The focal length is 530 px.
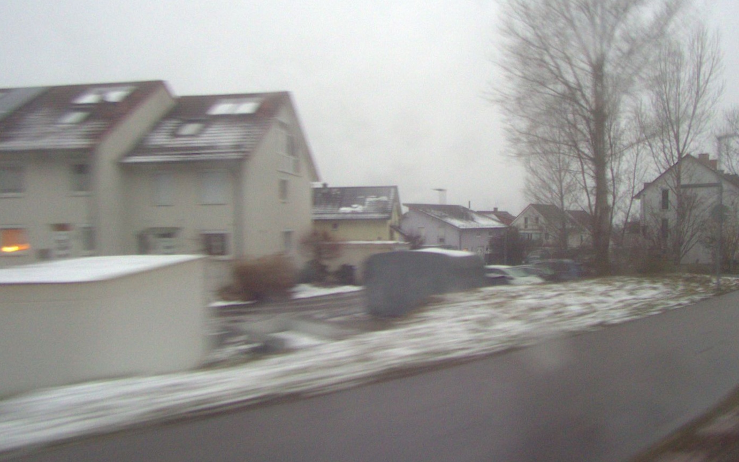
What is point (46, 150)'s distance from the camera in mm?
24152

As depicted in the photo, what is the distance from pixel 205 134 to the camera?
2709cm

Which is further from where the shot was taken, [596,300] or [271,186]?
[271,186]

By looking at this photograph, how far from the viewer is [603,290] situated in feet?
47.5

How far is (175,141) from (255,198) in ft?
15.9

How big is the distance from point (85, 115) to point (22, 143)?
313 cm

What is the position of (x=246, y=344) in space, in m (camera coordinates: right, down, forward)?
(-3.18, 2.85, 13.90)

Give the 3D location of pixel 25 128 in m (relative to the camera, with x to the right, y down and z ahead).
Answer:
(-16.40, -4.71, 26.30)

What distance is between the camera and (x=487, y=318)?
29.6ft

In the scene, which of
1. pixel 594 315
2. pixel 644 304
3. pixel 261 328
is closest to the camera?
pixel 594 315

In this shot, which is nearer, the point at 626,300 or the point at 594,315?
the point at 594,315

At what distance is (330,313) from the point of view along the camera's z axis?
1993 centimetres

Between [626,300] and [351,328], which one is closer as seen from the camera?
[626,300]

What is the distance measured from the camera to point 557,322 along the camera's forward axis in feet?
30.1

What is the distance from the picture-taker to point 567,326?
8554mm

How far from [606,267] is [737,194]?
34048mm

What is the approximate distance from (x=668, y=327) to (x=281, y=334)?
8.81 m

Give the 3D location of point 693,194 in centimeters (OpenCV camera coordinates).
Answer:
(3012, -330, 4827)

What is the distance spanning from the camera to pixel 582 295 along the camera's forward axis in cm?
1302

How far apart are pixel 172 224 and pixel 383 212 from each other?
87.6 ft

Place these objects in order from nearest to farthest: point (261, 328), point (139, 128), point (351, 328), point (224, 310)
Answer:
point (261, 328), point (351, 328), point (224, 310), point (139, 128)

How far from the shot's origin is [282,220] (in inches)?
1194

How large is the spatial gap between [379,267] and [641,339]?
1256 cm
